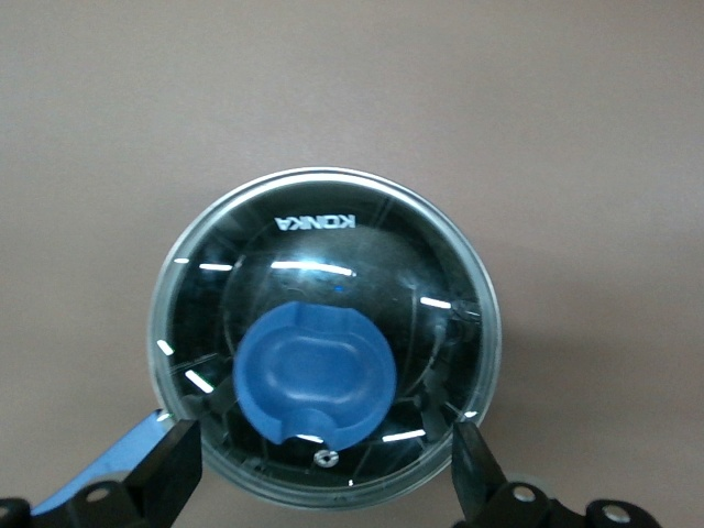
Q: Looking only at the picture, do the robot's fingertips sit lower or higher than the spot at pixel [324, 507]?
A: Higher.
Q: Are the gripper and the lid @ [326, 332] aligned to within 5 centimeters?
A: Yes.
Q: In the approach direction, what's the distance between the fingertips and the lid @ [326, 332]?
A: 0.7 centimeters.
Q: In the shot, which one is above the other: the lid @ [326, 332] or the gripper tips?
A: The lid @ [326, 332].
